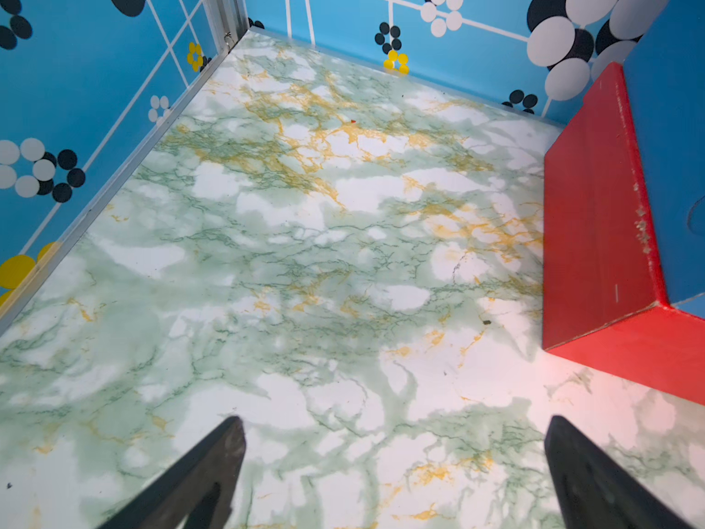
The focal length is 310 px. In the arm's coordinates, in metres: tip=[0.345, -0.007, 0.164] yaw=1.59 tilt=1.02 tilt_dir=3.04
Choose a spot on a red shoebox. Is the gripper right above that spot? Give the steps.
Red shoebox: at (614, 325)
Where the gripper would land: (349, 445)
Error right in the image ~ 0.167 m
Error up in the image ~ 0.065 m
Image right, in the arm's axes = (cos(yaw), sin(yaw)) = (cos(1.59), sin(1.59)) = (-0.019, 1.000)
Image up, in the arm's axes = (-sin(yaw), cos(yaw)) = (-1.000, -0.019)
Move = error right * image right + error up * image up = 0.167 * (-0.019, 1.000) + 0.065 * (-1.000, -0.019) = (-0.068, 0.166) m
New position = tip + move = (0.345, -0.007) + (-0.068, 0.166) = (0.277, 0.159) m
Distance to move = sqrt((-0.068)**2 + 0.166**2) = 0.179 m
Lined up (within 0.02 m)? 0.179 >= 0.02, so no
